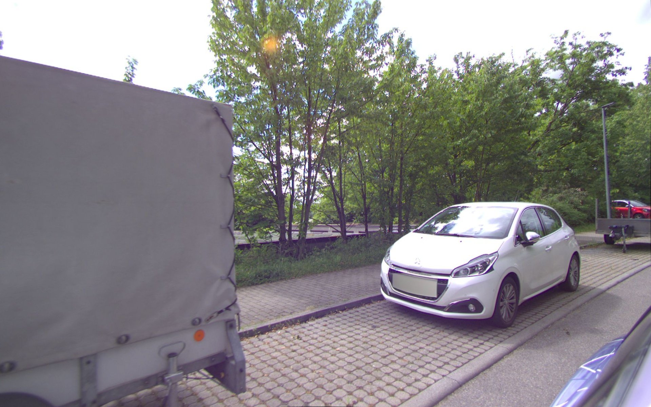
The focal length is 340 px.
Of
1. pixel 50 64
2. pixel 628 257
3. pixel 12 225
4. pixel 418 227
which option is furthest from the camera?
pixel 628 257

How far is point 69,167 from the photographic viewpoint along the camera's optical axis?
1.53 metres

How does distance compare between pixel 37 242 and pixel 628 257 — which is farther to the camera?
pixel 628 257

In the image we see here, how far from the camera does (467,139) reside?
12320mm

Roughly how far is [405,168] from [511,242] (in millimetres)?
9491

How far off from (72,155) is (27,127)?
185 mm

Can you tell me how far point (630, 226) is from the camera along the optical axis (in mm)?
9912

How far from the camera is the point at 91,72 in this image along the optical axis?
1.57 m

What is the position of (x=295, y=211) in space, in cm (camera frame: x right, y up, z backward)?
(-83, -36, -1083)

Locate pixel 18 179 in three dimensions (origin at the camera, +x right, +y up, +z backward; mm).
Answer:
(-1260, 80, -1400)

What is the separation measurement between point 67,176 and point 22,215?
8.8 inches

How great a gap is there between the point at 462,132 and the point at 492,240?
32.0ft

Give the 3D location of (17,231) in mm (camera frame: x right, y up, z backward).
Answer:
(-1267, -128, -1402)

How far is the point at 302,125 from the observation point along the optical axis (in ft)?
28.8

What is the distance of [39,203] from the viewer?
1.45 meters

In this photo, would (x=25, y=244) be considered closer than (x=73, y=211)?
Yes

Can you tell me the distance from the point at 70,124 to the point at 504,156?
14.2m

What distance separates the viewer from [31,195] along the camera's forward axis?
1.43m

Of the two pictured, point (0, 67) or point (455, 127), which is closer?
point (0, 67)

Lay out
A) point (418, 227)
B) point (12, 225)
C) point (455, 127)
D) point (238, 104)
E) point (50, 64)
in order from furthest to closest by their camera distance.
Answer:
point (455, 127), point (418, 227), point (238, 104), point (50, 64), point (12, 225)

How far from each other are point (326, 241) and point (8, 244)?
1038 centimetres

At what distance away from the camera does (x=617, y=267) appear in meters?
7.33

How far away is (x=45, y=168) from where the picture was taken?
146cm
